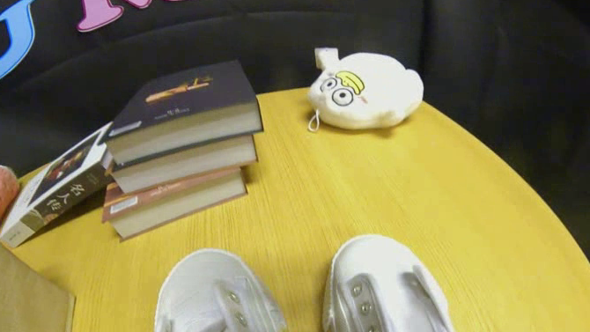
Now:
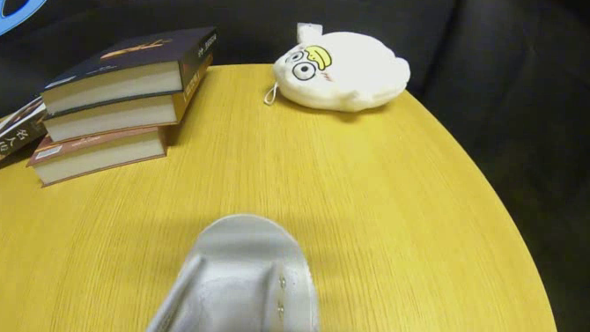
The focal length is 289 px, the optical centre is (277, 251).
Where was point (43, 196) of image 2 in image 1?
[128, 250]
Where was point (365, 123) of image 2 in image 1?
[400, 136]
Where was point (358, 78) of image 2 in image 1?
[388, 97]
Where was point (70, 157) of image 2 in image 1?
[152, 206]
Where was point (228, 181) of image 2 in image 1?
[320, 209]
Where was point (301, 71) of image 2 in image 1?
[340, 98]
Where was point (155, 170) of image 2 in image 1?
[244, 208]
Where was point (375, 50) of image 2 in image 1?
[393, 67]
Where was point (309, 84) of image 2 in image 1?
[349, 109]
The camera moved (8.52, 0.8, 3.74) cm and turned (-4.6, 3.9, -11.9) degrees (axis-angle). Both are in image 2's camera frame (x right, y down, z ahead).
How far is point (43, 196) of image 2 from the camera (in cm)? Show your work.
In image 1: (128, 250)
Lens distortion: too large to triangulate
Depth: about 26.4 cm
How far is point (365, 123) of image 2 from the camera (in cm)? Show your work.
In image 1: (400, 136)
Lens distortion: too large to triangulate
Depth: about 33.5 cm
